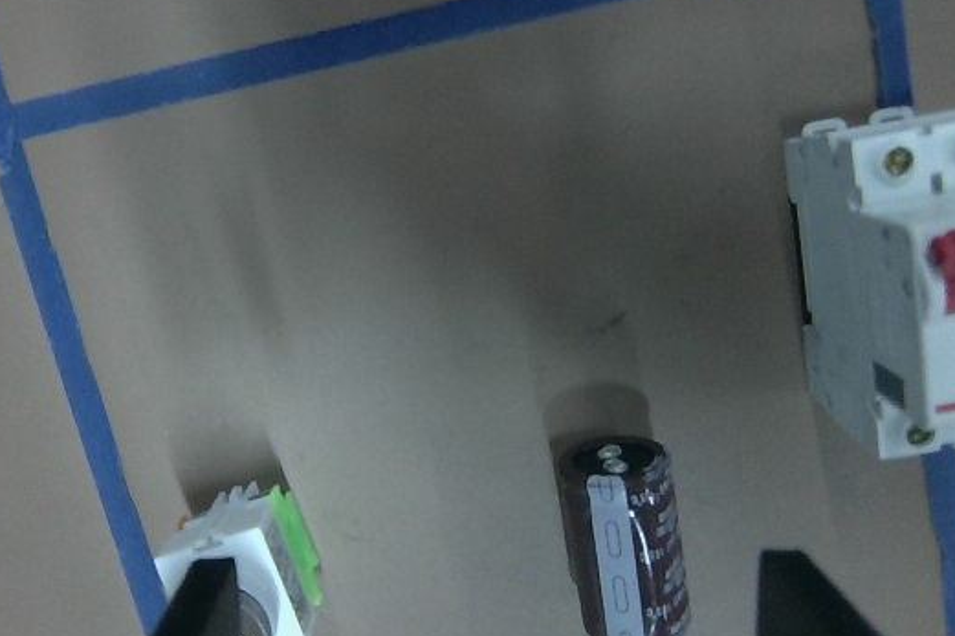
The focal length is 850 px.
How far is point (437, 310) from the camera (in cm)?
23.6
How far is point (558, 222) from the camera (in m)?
0.231
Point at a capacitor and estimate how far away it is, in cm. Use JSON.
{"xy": [622, 521], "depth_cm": 21.5}
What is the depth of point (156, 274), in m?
0.236
